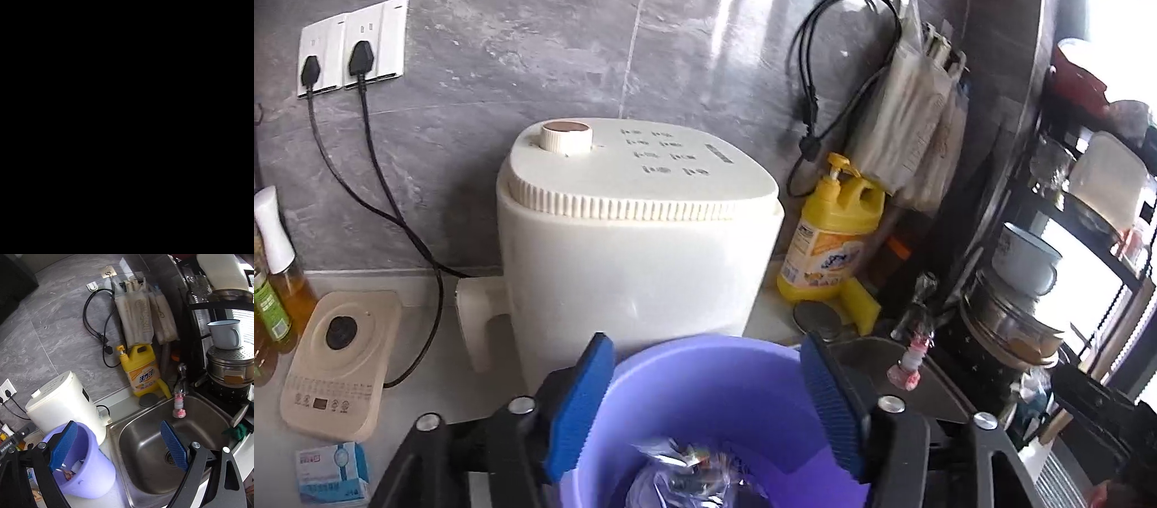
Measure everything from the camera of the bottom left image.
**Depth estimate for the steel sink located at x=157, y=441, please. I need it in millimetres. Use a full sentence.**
In camera coordinates, the steel sink located at x=157, y=441 has a depth of 474 millimetres.

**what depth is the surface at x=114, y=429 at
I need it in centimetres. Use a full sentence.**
The camera is separated from the surface at x=114, y=429 by 43.1 centimetres.

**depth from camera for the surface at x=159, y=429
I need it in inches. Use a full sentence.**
The z-distance from the camera to the surface at x=159, y=429 is 19.7 inches.

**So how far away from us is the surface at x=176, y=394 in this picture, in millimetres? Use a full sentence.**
The estimated depth of the surface at x=176, y=394 from the camera is 340 millimetres.

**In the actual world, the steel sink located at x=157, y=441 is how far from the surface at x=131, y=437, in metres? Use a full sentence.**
The 3D distance between the steel sink located at x=157, y=441 and the surface at x=131, y=437 comes to 0.137 metres.

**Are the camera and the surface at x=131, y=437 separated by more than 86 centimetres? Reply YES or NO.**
NO

